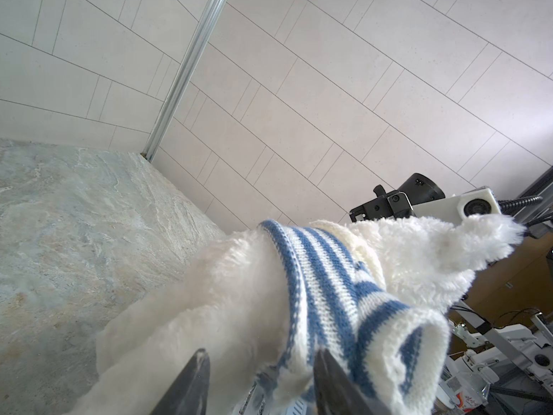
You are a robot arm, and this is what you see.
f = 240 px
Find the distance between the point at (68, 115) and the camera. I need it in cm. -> Roughly 61.7 cm.
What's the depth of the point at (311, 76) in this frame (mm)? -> Approximately 756 mm.
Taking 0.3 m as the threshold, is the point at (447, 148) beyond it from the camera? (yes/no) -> yes
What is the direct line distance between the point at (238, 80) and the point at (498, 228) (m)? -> I get 0.806 m.
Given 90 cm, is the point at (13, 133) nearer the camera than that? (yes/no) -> yes
